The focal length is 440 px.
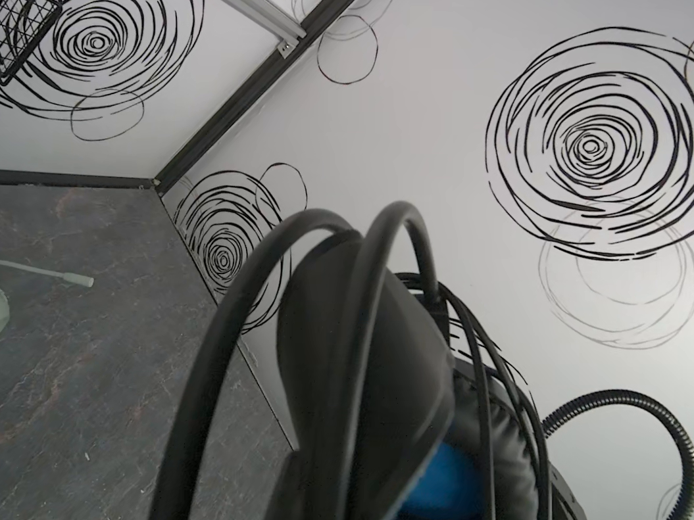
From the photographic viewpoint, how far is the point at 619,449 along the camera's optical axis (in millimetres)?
697

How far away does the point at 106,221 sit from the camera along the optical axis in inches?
29.12

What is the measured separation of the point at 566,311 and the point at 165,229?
72.1cm

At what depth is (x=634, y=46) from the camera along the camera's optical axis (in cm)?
62.9

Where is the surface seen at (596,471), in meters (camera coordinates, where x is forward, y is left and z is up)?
(0.712, -0.370, -0.291)

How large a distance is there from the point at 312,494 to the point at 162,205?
90.3 cm

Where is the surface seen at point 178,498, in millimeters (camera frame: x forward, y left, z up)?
(85, 32, -41)

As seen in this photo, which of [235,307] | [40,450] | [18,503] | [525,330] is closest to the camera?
[235,307]

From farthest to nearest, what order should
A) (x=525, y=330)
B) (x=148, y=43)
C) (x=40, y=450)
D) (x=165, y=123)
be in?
(x=165, y=123)
(x=525, y=330)
(x=148, y=43)
(x=40, y=450)

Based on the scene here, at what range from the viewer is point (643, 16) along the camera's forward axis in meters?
0.622

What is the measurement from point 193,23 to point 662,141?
701mm

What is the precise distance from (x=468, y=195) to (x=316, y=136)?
0.296m

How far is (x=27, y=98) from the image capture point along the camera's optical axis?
1.877 ft

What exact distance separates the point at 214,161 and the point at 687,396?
0.876 metres

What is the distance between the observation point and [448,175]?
0.740 meters

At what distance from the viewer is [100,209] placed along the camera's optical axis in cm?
74.3

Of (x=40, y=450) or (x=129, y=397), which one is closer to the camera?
(x=40, y=450)

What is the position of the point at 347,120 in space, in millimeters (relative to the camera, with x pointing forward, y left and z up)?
(793, 2, 242)

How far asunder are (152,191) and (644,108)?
2.818 feet

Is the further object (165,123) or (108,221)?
(165,123)

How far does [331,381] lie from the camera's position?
83 millimetres

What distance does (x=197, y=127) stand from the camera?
866 millimetres

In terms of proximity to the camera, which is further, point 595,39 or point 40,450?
point 595,39
